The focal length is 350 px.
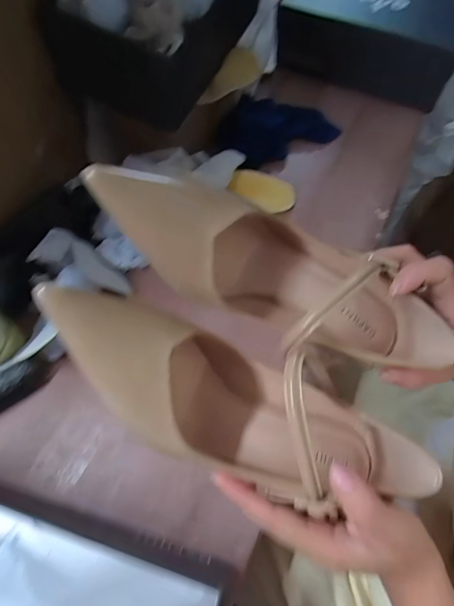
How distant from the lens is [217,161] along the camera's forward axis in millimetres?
495

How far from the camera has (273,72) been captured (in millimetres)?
665

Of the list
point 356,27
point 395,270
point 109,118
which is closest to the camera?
point 395,270

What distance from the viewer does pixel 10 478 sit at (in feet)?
1.213

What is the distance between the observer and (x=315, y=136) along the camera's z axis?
1.856 feet

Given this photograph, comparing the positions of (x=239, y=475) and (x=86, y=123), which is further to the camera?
(x=86, y=123)

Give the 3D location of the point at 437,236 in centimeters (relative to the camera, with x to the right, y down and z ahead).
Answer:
(60.8, -18.9, 102.4)

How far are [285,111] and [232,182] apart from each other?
16.4 cm

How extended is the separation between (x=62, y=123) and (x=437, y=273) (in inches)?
20.12

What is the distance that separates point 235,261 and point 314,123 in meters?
0.412

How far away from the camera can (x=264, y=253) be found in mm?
266

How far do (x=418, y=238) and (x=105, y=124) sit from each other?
922 millimetres

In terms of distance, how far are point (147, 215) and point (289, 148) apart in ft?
1.447

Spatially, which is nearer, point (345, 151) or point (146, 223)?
point (146, 223)

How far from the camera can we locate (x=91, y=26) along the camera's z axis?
14.06 inches

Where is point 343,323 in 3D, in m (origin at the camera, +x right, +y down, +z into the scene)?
(0.092, 0.016, 0.277)

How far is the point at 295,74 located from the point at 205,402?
64.8 centimetres

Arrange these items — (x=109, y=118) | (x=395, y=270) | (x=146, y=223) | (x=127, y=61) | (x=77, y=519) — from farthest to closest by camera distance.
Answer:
(x=109, y=118) → (x=127, y=61) → (x=77, y=519) → (x=395, y=270) → (x=146, y=223)

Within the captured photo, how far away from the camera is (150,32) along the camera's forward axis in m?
0.352

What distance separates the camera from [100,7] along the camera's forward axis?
1.151 ft

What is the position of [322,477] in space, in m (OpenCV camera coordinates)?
(0.066, 0.121, 0.241)

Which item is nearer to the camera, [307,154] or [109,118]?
[109,118]

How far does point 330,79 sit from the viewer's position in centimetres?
66.9
